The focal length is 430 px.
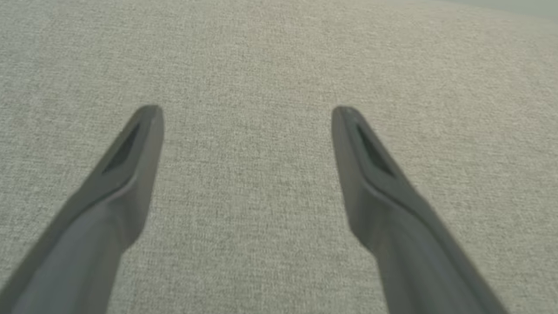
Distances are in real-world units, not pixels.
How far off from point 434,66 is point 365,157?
274mm

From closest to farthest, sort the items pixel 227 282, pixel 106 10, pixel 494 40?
pixel 227 282, pixel 106 10, pixel 494 40

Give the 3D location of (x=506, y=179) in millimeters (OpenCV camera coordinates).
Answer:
(131, 12, 261)

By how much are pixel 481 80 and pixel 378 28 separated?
92mm

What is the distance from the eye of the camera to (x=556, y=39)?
0.438 meters

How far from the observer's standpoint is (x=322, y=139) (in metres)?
0.252

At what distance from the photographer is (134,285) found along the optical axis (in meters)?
0.177

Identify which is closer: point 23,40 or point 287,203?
point 287,203

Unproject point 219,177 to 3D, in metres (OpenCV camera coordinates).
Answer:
(-0.030, 0.010, 0.219)

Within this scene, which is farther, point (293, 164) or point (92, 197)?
point (293, 164)

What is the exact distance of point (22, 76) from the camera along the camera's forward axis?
0.782 ft

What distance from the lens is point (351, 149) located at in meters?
0.093

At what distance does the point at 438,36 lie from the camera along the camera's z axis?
0.377 meters

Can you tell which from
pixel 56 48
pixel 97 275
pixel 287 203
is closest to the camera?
pixel 97 275

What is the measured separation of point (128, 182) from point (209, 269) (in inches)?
4.66

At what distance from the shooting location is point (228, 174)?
22.1 centimetres

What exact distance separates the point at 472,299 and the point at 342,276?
13.8 centimetres

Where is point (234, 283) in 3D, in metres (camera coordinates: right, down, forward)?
(-0.019, 0.053, 0.188)

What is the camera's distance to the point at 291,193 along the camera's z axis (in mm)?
222

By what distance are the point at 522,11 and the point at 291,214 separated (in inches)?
34.55

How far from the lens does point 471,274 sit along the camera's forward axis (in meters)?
0.070

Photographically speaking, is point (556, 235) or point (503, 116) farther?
point (503, 116)

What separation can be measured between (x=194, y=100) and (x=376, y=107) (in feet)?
0.391
